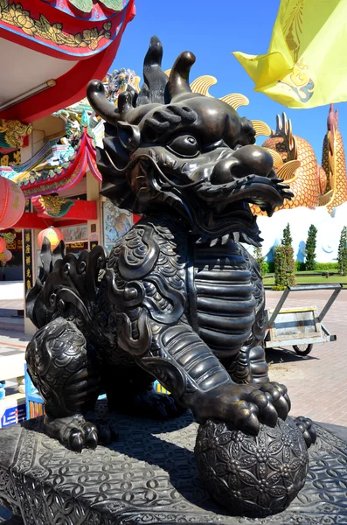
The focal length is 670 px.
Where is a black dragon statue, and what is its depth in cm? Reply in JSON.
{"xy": [163, 271], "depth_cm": 230.2}
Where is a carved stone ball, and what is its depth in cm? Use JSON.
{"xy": [252, 466], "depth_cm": 197.5}
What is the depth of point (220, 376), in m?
2.137
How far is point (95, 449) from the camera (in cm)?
246.6
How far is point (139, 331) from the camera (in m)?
2.224
